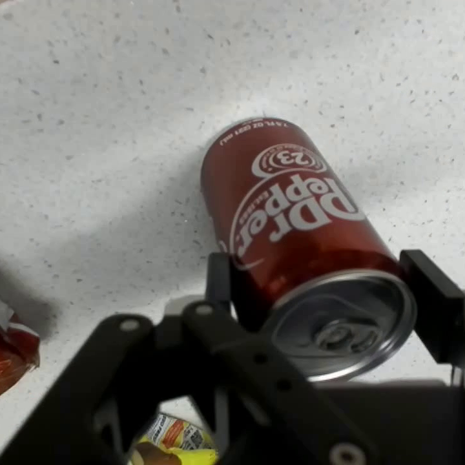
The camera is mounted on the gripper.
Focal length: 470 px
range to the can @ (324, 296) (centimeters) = 14
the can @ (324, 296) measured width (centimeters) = 5
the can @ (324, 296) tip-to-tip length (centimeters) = 11
